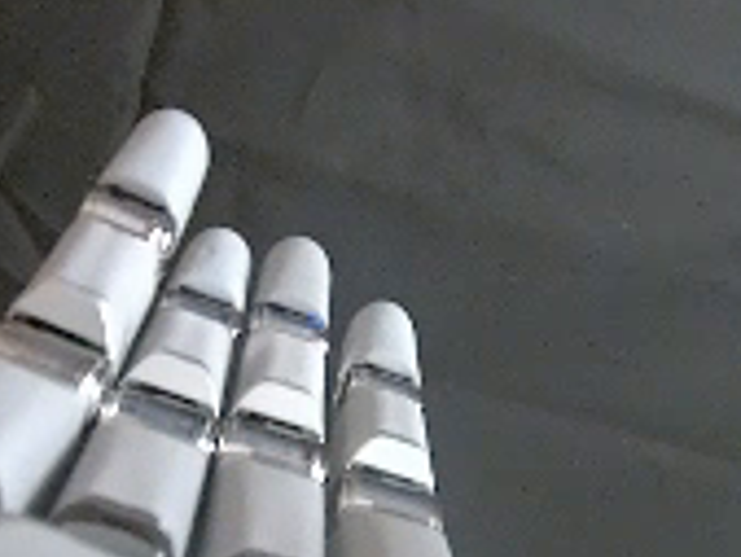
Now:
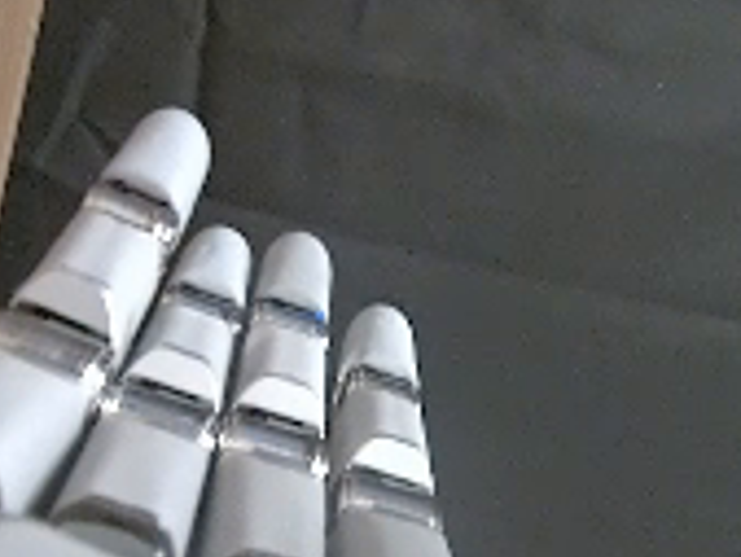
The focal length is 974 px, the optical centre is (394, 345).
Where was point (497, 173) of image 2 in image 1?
[435, 278]
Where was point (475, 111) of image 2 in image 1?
[415, 214]
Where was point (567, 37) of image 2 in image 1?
[513, 146]
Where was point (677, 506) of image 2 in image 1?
out of view
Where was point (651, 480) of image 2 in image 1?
out of view
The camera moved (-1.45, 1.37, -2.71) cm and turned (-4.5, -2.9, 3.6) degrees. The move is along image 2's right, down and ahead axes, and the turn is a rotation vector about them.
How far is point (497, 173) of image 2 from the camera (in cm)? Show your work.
In image 1: (435, 278)
Lens distortion: small, but non-square pixels can throw off triangulation
Depth ≈ 63.2 cm
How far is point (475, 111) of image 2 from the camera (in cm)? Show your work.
In image 1: (415, 214)
Lens distortion: small, but non-square pixels can throw off triangulation
Depth ≈ 62.0 cm
